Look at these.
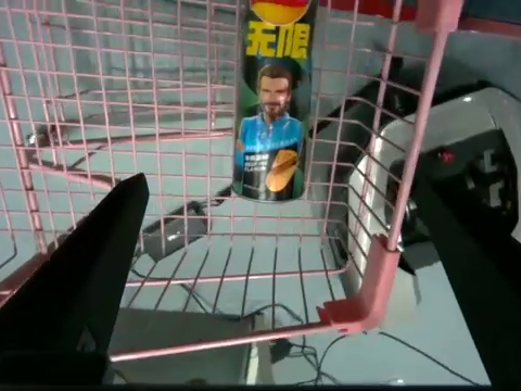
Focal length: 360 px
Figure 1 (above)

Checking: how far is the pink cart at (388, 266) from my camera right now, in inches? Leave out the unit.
10.5
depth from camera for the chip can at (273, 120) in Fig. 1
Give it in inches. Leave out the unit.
10.8
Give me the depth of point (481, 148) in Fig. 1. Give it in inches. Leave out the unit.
32.1
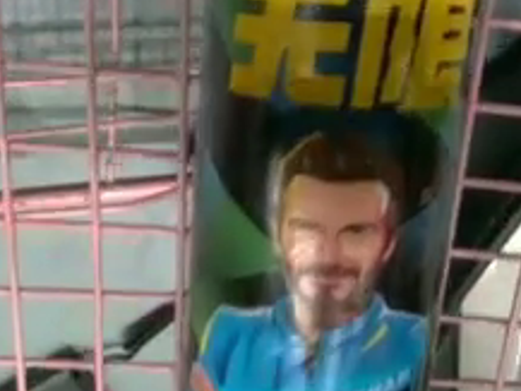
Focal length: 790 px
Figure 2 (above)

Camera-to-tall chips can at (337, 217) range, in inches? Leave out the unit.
6.2
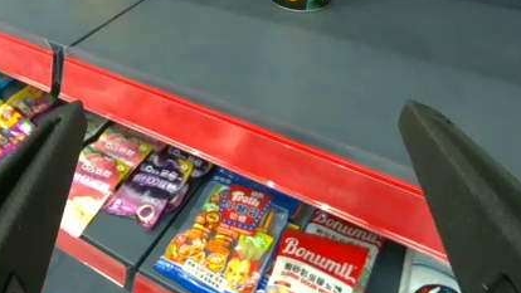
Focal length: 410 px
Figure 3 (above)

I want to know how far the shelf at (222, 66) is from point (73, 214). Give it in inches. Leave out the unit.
20.1
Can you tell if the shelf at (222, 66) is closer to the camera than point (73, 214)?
yes
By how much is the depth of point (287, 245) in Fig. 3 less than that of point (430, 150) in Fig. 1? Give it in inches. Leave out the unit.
5.0
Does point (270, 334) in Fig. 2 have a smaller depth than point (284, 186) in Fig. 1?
yes
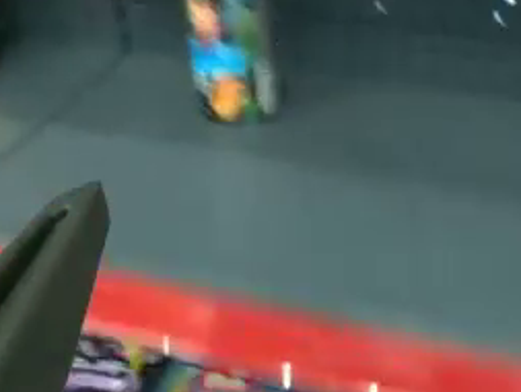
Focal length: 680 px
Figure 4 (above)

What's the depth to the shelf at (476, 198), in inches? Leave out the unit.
18.3
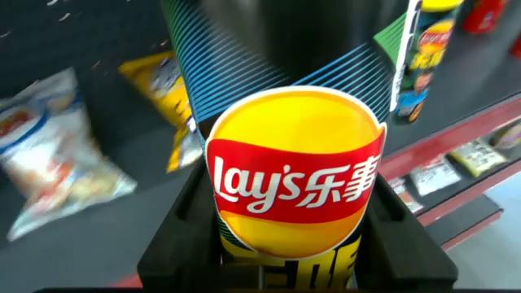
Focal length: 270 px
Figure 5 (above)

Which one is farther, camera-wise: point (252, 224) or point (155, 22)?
point (155, 22)
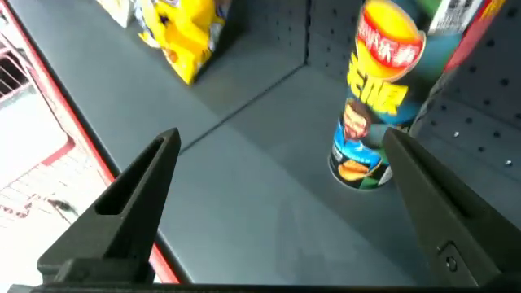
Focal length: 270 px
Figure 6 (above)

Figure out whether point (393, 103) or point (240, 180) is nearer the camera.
point (393, 103)
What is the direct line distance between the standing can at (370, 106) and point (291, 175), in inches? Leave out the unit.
5.0
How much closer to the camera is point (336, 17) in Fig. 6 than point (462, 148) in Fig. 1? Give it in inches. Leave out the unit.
19.4
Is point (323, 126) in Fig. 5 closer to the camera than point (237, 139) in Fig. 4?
yes
